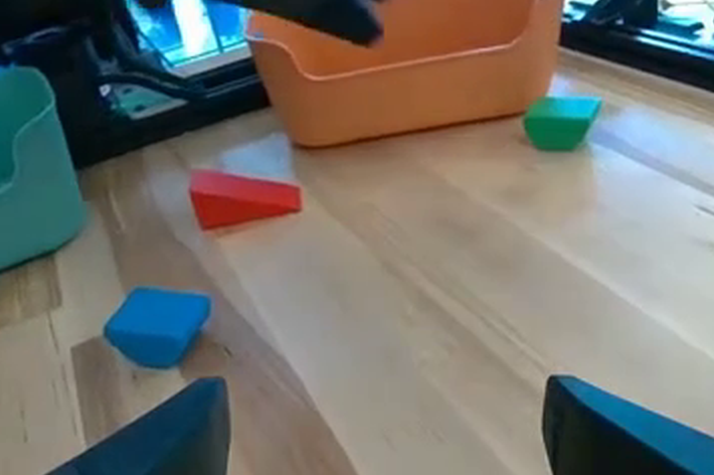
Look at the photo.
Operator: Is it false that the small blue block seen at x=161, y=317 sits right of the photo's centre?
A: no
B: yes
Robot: B
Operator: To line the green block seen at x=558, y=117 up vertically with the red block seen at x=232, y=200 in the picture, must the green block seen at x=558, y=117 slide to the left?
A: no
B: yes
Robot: B
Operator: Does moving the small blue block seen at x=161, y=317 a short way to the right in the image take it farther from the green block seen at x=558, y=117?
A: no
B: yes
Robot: A
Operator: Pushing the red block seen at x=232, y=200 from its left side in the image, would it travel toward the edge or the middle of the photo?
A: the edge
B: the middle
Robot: B
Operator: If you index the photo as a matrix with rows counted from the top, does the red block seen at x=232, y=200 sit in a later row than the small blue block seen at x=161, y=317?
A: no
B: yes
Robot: A
